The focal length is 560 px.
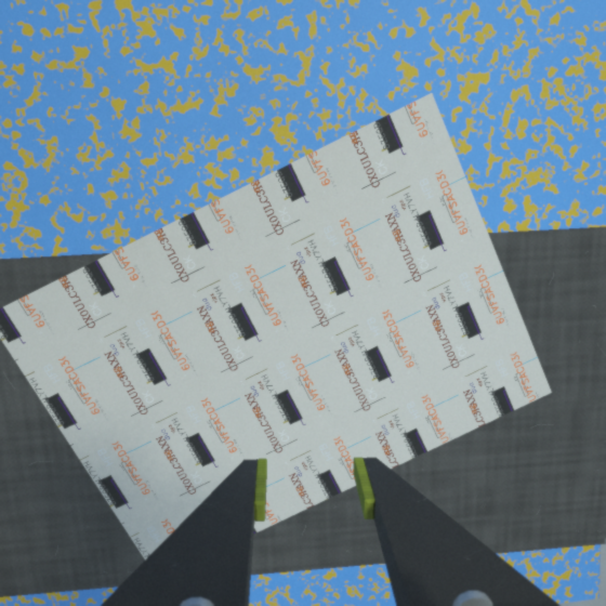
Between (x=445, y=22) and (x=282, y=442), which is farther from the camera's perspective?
(x=282, y=442)

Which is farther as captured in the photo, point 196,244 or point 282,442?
point 282,442

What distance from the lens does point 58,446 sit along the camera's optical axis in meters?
0.361

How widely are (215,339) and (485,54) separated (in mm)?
233

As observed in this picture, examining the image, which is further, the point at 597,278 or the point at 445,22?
the point at 597,278

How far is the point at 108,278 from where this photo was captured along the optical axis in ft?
1.112

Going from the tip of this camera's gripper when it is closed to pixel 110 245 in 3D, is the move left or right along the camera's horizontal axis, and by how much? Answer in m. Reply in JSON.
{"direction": "left", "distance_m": 0.116}

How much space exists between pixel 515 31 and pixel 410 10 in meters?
0.063

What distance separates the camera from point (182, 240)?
1.106ft

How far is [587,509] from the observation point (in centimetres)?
39.9

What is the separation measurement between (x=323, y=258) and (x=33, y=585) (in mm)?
297

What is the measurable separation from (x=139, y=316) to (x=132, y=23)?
167mm

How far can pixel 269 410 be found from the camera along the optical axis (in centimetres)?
36.5

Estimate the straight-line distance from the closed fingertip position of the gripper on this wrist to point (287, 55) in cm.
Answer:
26.1

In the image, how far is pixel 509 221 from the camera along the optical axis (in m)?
0.350

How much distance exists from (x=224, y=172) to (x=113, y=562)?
271mm

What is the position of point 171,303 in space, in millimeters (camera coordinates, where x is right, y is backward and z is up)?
(-81, -345, 0)

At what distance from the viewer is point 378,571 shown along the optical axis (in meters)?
0.400

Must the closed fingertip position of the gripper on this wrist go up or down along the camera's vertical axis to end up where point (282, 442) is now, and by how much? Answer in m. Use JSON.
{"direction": "down", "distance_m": 0.055}

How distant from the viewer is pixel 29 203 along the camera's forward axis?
1.073 feet

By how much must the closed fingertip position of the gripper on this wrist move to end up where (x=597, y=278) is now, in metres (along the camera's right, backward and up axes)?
(0.188, -0.233, 0.053)

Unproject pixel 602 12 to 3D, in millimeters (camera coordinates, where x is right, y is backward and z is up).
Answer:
(174, -326, 169)

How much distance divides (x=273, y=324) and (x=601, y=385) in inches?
8.86

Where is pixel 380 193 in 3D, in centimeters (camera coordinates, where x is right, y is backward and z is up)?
(4.7, -33.9, 6.6)

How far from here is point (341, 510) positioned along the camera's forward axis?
0.386 m
